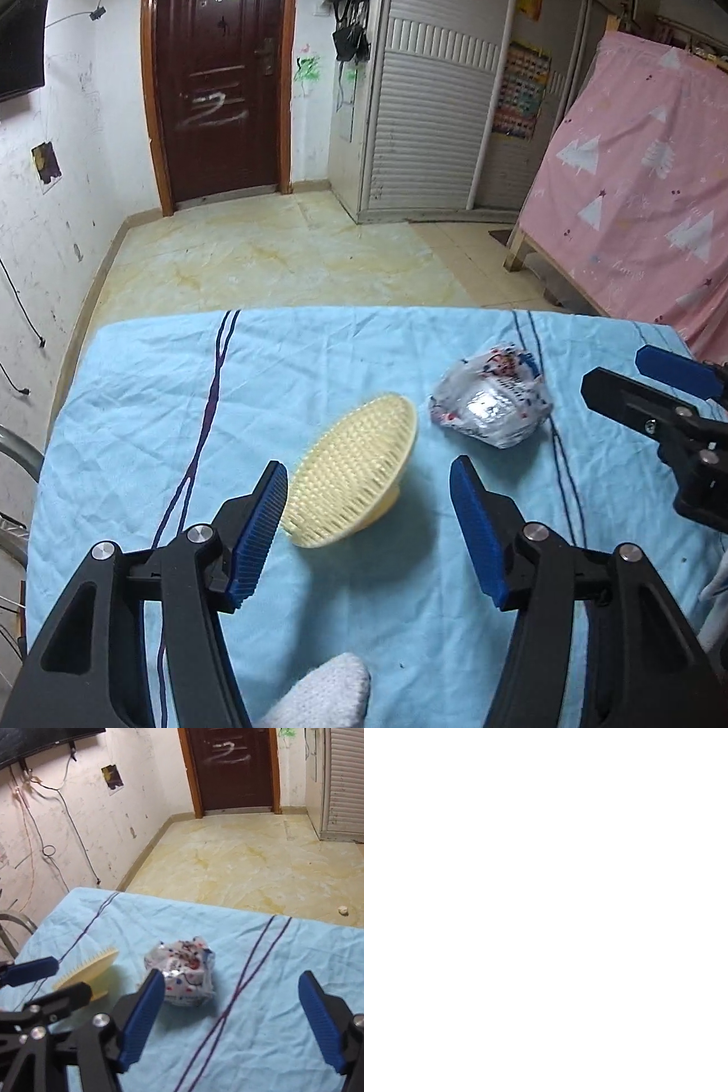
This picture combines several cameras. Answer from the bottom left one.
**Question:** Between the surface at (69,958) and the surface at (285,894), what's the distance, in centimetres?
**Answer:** 127.3

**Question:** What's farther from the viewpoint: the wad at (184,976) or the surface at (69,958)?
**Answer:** surface at (69,958)

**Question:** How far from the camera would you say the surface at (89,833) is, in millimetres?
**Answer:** 1349

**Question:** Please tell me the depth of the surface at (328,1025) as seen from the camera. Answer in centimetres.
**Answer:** 6.2

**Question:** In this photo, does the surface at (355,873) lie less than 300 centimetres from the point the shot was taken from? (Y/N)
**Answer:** Y.

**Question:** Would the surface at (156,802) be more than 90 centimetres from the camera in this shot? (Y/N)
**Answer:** Y.

